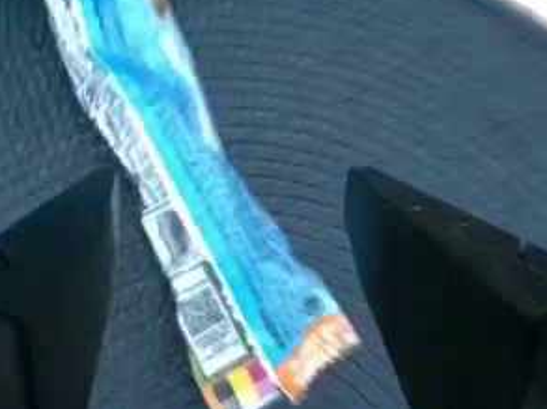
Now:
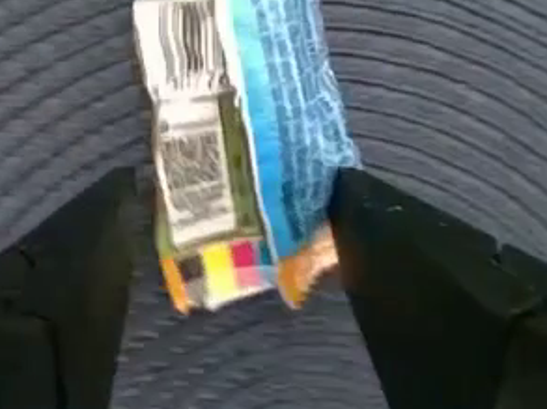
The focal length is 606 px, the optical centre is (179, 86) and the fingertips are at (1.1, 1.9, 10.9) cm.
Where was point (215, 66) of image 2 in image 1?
[193, 247]
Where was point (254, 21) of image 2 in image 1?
[206, 212]
